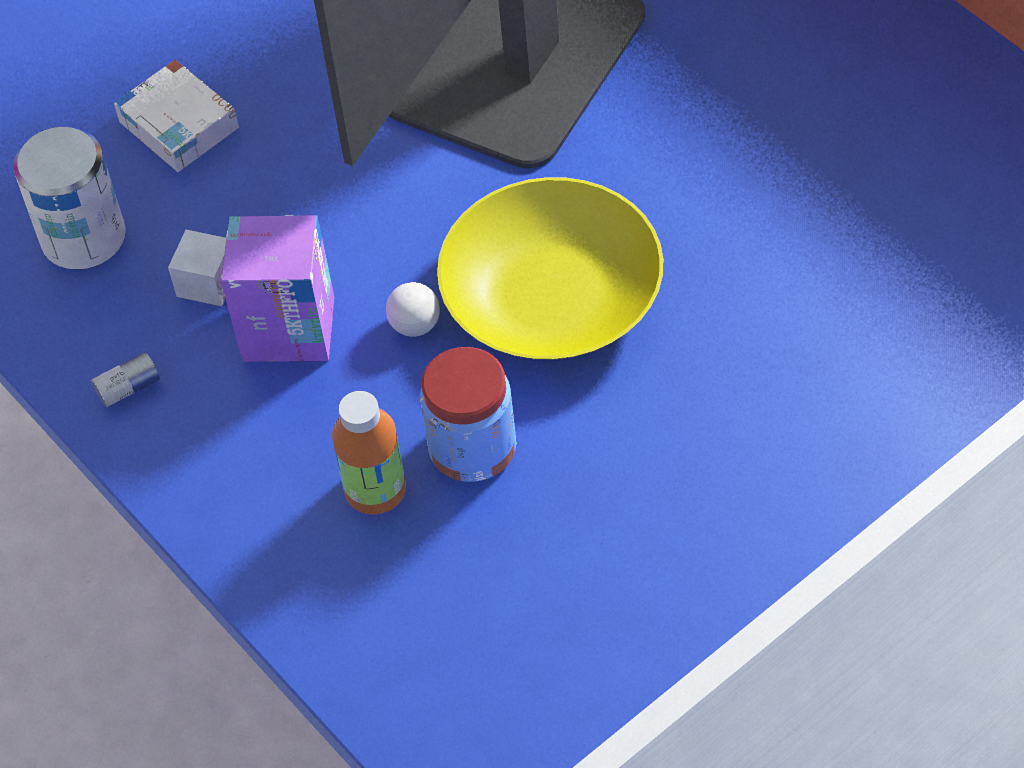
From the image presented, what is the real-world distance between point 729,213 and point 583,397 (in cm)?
22.3

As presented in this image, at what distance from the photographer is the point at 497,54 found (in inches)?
88.33

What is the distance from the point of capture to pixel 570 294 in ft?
6.880

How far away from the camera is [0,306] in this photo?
6.999ft

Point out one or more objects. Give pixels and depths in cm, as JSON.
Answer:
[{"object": "can", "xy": [70, 197], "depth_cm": 206.6}, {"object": "jar", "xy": [468, 414], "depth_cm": 192.5}]

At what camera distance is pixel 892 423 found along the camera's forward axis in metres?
2.010

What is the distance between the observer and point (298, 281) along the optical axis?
1.988 m

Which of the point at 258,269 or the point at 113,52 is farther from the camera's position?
the point at 113,52

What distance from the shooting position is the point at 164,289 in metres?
2.132

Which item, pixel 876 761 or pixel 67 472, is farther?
pixel 67 472

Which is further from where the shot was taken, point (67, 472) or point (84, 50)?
point (67, 472)

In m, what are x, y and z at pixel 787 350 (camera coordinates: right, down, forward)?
(0.226, -0.027, 2.056)

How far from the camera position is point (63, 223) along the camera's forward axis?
6.861 feet

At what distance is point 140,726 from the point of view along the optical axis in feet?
8.773

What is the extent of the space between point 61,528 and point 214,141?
0.754m

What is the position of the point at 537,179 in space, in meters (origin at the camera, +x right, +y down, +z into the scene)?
(0.022, -0.173, 2.123)

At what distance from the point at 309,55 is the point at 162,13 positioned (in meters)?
0.151

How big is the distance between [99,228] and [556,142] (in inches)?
15.75
